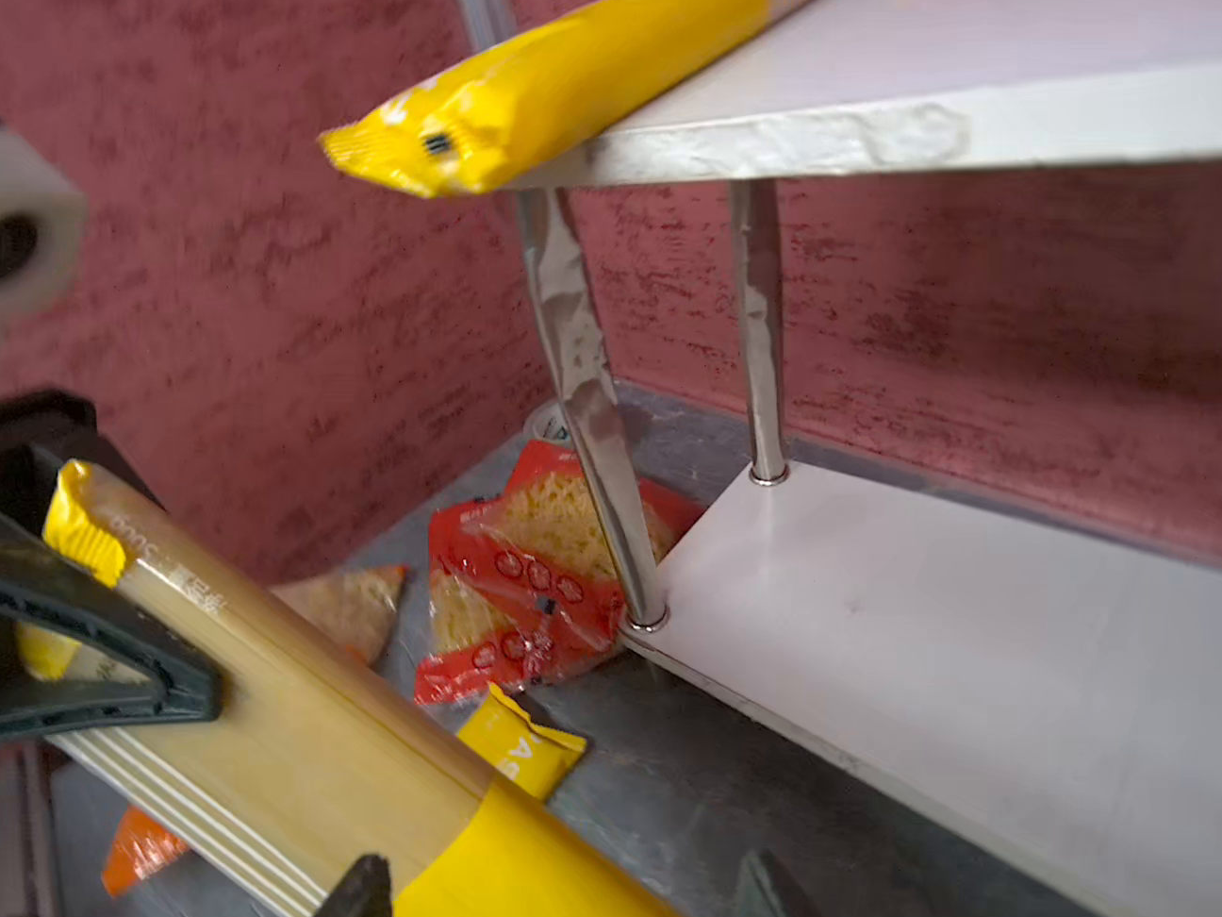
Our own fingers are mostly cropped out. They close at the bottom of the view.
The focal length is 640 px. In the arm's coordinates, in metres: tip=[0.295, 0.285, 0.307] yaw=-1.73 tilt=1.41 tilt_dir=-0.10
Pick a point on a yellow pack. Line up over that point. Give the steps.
Yellow pack: pixel (473, 127)
Spot straight below the gripper: below the image
Error right in the image ≈ 0.002 m
Error up in the image ≈ 0.169 m
Image right, in the arm's axes = (cos(yaw), sin(yaw)) = (cos(-1.73), sin(-1.73)) = (-0.159, -0.987)
Image up, in the arm's axes = (-sin(yaw), cos(yaw)) = (0.987, -0.159)
Move = error right × image right + error up × image up = 0.002 × (-0.159, -0.987) + 0.169 × (0.987, -0.159) = (0.166, -0.029) m
Target = tip + move = (0.295, 0.285) + (0.166, -0.029) = (0.461, 0.256) m
Distance to move = √(0.166² + (-0.029)²) = 0.169 m
Already lined up (within 0.02 m)? 0.169 ≥ 0.02, so no
